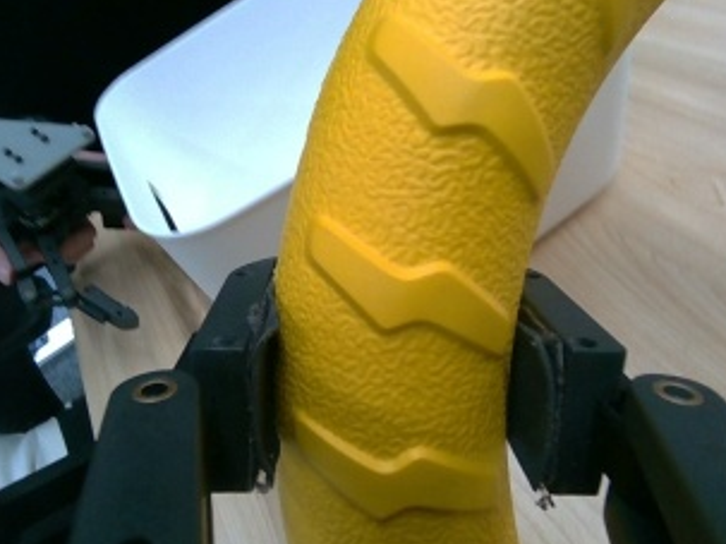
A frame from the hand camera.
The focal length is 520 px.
Find the bin. Give the pixel, then the depth in cm.
Answer:
(x=228, y=116), 35 centimetres
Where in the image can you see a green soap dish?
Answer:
No green soap dish in view, so I can't say.
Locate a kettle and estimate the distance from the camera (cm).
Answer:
This photo doesn't show any kettle.
